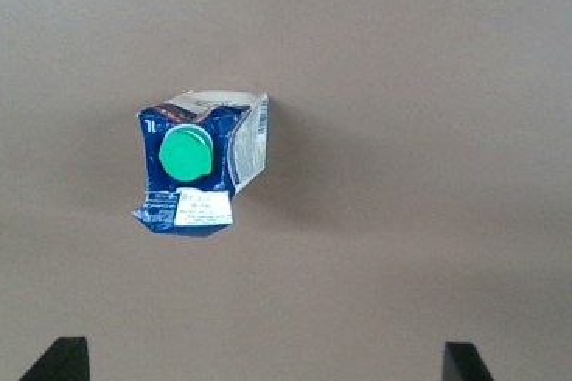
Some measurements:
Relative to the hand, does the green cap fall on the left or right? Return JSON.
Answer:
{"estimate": "left"}
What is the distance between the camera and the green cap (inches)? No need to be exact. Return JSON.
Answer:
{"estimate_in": 14}
